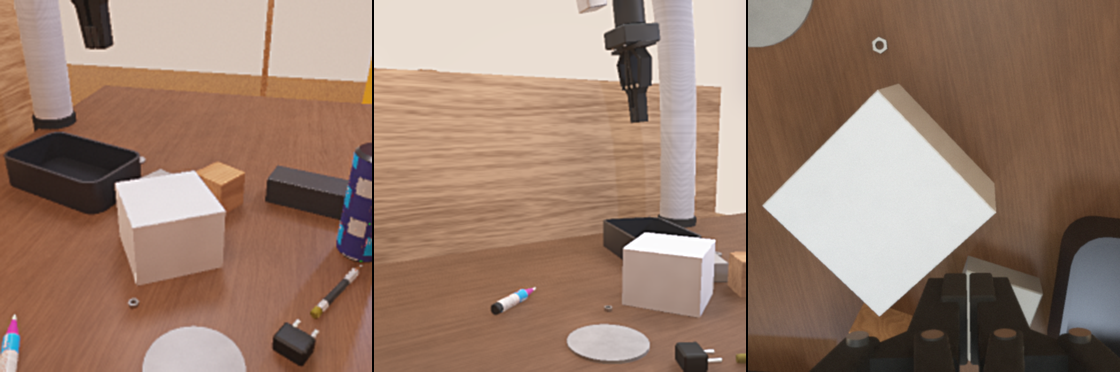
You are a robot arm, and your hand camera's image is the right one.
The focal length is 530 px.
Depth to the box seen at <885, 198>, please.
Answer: 32.3 cm.
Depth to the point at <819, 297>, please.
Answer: 42.9 cm.
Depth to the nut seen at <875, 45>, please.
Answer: 37.5 cm.
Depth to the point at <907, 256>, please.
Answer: 33.1 cm.
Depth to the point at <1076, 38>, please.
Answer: 36.4 cm.
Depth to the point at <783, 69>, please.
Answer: 39.0 cm.
